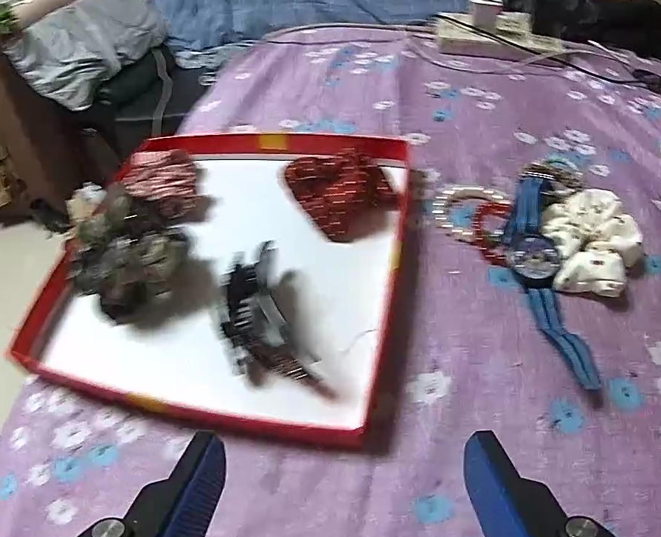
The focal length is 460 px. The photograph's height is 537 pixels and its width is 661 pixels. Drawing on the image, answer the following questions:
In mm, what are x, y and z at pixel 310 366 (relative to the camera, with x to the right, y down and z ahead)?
(-13, 61, 277)

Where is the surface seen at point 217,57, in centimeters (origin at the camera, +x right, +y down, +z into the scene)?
(-42.2, -79.9, 154.1)

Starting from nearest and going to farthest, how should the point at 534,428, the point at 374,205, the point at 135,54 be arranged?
the point at 534,428
the point at 374,205
the point at 135,54

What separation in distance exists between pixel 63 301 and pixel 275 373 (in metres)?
0.199

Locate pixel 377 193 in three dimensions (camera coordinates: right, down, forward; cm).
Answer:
(3.7, -6.0, 35.9)

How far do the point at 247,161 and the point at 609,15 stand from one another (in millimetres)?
1216

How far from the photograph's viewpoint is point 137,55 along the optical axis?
153.2 centimetres

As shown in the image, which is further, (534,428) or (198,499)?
(534,428)

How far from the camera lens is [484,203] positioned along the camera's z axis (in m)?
0.361

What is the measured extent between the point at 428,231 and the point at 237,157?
204 mm

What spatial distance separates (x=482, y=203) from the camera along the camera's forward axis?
1.203 ft

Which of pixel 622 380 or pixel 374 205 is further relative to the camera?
pixel 374 205

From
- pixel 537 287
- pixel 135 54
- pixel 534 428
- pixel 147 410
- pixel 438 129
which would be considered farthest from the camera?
pixel 135 54

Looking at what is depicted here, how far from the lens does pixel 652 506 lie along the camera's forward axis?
0.186m

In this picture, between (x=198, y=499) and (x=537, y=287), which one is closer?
(x=198, y=499)

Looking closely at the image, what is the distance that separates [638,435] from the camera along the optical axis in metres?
0.218

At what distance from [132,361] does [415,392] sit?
192 millimetres

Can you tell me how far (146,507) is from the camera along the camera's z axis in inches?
3.05

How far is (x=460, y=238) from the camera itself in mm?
338

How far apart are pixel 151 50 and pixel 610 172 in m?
1.775

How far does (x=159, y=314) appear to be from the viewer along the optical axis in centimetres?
31.2

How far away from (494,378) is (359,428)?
0.314 ft

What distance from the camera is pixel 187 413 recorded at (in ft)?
0.828
